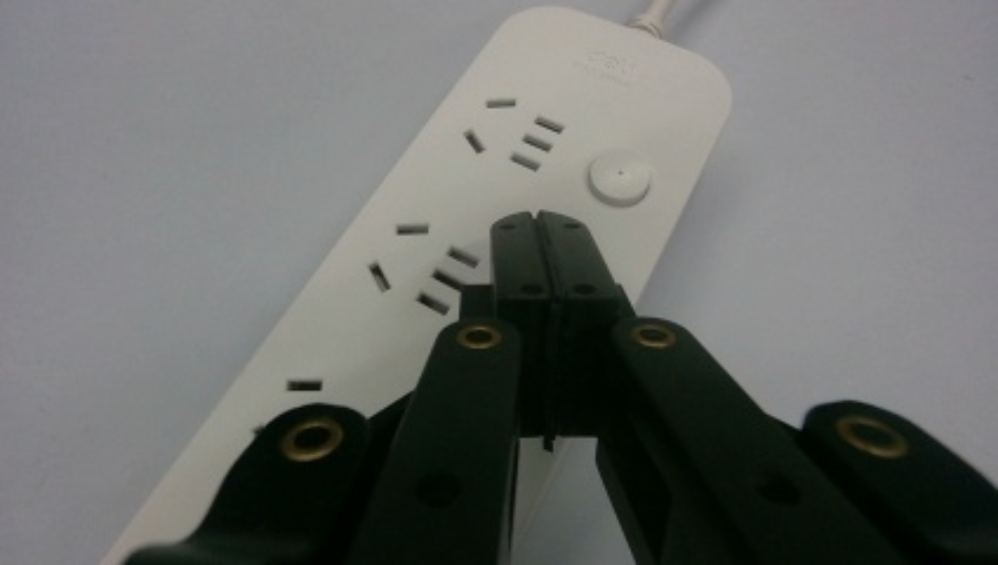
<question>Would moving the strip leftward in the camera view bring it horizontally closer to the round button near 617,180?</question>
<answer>No.</answer>
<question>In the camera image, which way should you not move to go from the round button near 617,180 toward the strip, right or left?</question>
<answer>Right.</answer>
